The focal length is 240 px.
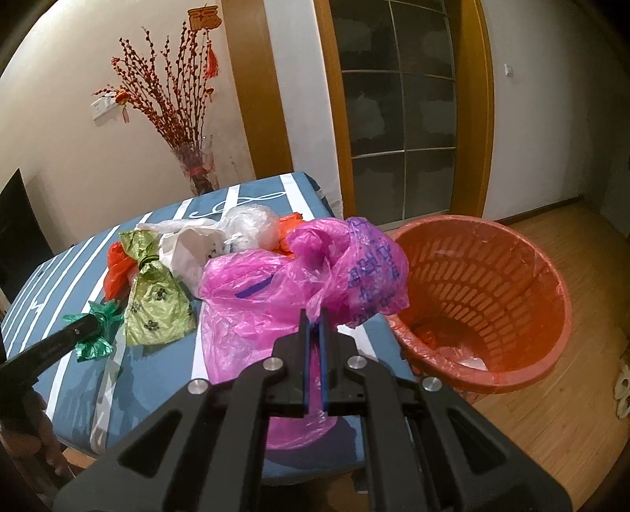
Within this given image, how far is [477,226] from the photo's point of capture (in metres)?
0.320

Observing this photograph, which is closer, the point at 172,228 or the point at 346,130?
the point at 172,228

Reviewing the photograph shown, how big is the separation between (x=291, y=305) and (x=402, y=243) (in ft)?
0.800

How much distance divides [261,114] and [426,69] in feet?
3.542

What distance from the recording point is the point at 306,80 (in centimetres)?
76.9

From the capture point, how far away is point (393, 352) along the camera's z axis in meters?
0.177

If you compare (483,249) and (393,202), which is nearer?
(483,249)

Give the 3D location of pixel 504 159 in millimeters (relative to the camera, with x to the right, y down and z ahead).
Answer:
(1295, -661, 1154)

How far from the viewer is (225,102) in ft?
2.466

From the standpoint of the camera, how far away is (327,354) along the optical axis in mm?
83

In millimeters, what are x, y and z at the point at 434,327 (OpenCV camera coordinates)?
(251, 145, 441)

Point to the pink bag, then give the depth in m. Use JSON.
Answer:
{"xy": [307, 272], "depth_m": 0.132}

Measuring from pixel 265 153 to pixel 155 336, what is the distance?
2.849 feet

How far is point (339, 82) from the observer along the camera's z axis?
0.784 m

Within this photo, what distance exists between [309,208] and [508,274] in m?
0.359

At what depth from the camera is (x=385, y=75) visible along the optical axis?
1025 millimetres

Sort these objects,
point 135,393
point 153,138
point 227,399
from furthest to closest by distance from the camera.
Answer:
point 153,138 → point 135,393 → point 227,399

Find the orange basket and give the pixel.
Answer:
(543, 284)

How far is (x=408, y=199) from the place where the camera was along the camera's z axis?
5.027ft
